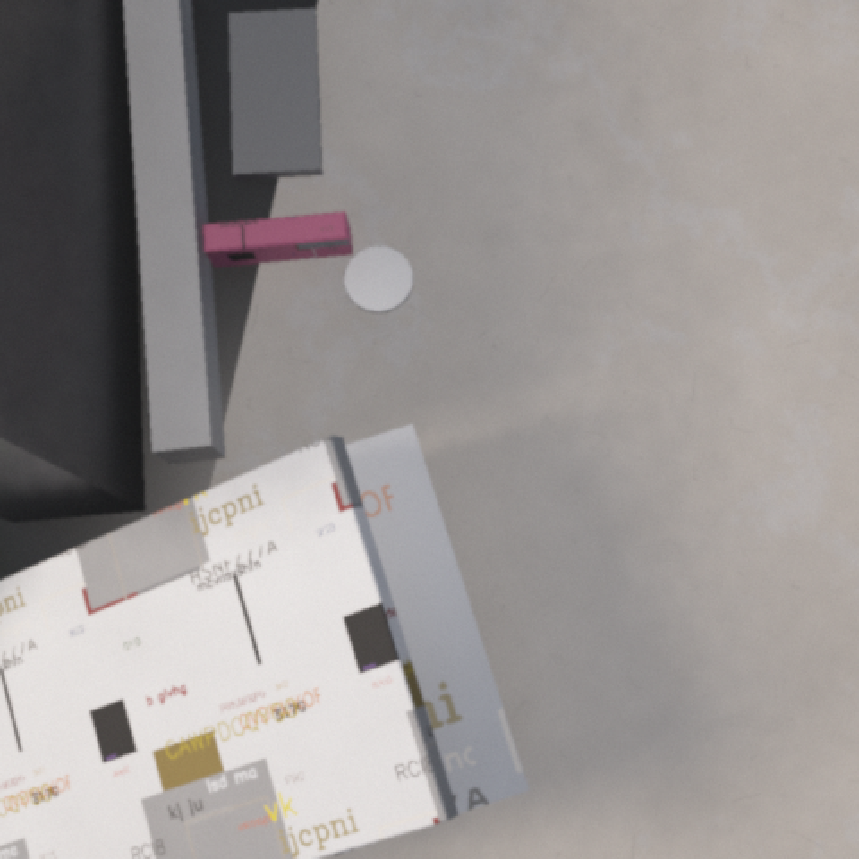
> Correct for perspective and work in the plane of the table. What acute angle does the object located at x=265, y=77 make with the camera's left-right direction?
87°
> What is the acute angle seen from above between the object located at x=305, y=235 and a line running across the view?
5°
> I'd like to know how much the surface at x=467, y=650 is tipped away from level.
0°
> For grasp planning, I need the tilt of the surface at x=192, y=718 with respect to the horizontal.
26°
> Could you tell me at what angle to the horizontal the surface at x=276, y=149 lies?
0°
